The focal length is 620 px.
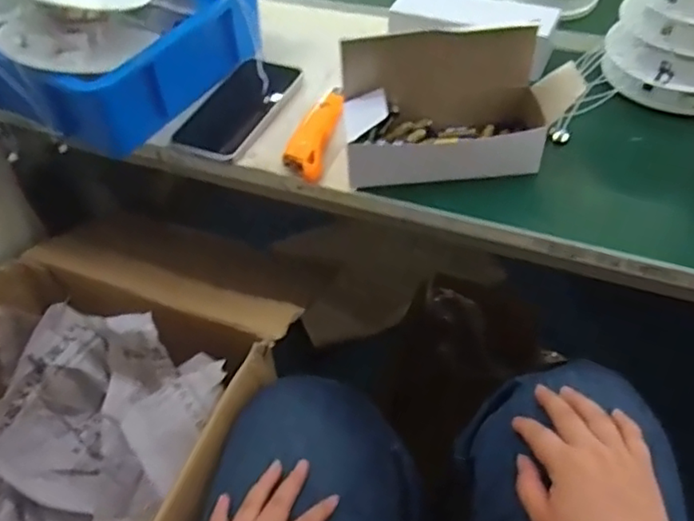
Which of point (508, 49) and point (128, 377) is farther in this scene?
point (128, 377)

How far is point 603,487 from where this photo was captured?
0.398 metres

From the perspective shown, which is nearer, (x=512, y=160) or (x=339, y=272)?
(x=512, y=160)

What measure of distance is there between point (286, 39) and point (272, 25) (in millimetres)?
25

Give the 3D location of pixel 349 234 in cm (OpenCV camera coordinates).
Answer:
(0.5, -6.3, 149.3)

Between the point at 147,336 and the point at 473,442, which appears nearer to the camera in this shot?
the point at 473,442

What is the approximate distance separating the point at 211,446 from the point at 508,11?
53.6 centimetres

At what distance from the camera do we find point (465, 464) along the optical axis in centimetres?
58.1

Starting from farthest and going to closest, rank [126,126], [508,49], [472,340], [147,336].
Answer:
1. [472,340]
2. [147,336]
3. [126,126]
4. [508,49]

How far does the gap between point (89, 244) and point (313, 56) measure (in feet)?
1.151

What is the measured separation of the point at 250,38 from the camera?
67.5 cm

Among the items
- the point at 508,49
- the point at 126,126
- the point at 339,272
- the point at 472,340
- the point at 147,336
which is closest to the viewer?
the point at 508,49

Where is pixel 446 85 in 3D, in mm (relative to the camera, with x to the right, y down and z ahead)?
(91, -160, 569)

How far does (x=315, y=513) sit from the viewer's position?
1.584ft

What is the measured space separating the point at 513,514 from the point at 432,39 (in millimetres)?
391

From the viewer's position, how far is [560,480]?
412 millimetres

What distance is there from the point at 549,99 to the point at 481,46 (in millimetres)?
76

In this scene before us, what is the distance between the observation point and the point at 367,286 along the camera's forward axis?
1.514 meters

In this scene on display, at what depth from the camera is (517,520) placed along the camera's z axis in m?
0.449

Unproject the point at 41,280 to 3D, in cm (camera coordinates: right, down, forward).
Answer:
(-37.2, 2.4, 74.3)

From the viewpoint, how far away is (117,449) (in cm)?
70.6

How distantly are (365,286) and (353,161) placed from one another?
3.204 feet

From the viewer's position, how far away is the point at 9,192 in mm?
772
